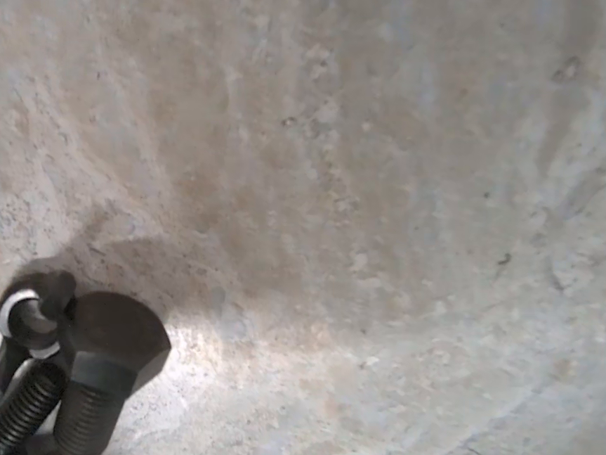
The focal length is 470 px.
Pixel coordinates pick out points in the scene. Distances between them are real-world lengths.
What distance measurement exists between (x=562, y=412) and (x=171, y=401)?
0.352 feet

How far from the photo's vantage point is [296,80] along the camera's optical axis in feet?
0.37

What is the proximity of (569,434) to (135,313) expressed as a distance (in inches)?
4.95

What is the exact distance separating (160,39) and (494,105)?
75mm

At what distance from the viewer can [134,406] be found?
125 mm

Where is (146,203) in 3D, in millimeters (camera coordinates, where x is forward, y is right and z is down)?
(111, -38, -6)

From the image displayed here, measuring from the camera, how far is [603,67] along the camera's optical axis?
4.98 inches

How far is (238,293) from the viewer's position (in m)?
0.12

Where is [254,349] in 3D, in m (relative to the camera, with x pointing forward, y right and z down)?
(0.128, -0.014, 0.031)

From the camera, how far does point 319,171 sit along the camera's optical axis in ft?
0.39

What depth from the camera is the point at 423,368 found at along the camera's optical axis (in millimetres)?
140

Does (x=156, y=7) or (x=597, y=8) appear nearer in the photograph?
(x=156, y=7)

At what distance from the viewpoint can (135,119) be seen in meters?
0.10

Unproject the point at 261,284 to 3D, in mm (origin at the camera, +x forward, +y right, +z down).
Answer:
(123, -12, 14)

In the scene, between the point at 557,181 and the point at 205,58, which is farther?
the point at 557,181

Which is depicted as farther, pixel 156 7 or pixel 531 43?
pixel 531 43

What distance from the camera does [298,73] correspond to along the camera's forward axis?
111 mm

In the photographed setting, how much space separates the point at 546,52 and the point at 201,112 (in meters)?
0.07

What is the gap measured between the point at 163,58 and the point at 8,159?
0.04m

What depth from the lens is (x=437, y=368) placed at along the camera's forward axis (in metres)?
0.14

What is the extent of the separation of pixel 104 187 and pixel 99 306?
0.03 meters
